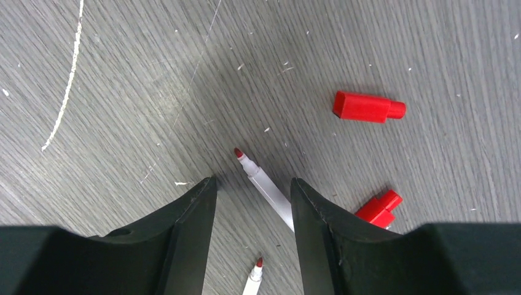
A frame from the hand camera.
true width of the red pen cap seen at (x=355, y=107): 1.2cm
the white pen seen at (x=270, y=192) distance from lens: 15.5cm
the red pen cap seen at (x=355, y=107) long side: 3.5cm
